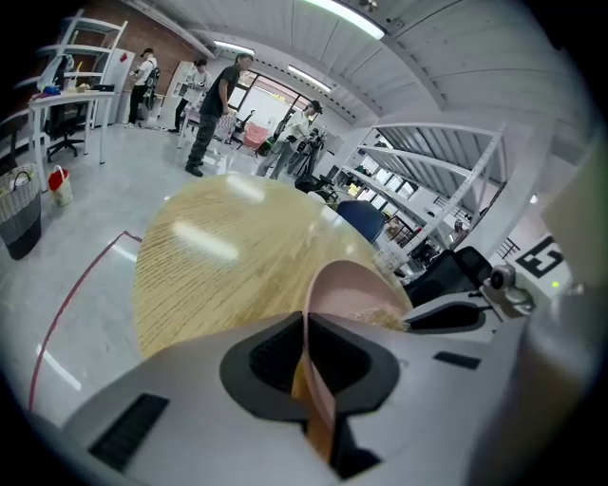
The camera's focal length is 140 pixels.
Operator: Which has the larger depth value, the point at x=435, y=232 or the pink plate at x=352, y=289? Reply in plain English.
Robot: The point at x=435, y=232 is the more distant one.
Operator: Judge whether the round wooden table at x=218, y=255 lies more than 13 inches away from the camera. Return a boolean.
Robot: False
Operator: Which one is deeper in the image, the point at x=245, y=266 or the point at x=214, y=187? Reply in plain English.
Robot: Probably the point at x=214, y=187.
Operator: The point at x=430, y=279 and the point at x=267, y=289: which of them is farther from the lens? Reply in plain English.
Robot: The more distant is the point at x=430, y=279.
Operator: distance camera the point at x=256, y=147
(Unit: inches) Round it. Reply in plain English.
Robot: About 141 inches from the camera.
Operator: Can you estimate how far the point at x=214, y=187 is from the pink plate at x=352, y=289 in inches? Round it. Reply in plain English.
Robot: They're about 11 inches apart.
